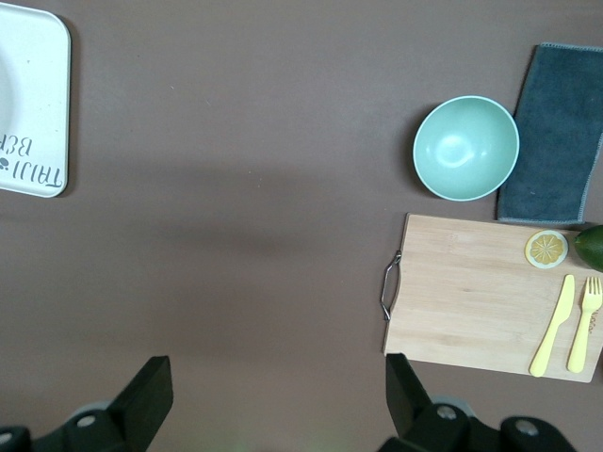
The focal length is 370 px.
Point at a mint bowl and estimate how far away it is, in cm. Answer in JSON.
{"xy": [465, 149], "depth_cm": 50.6}
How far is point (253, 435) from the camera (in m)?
0.652
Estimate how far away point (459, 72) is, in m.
0.494
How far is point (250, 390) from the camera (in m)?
0.630
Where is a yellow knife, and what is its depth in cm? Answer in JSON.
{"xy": [551, 325], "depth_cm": 55.3}
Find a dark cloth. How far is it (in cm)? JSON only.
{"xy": [556, 133], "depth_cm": 49.9}
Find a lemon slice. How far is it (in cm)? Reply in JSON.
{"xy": [547, 249], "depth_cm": 52.5}
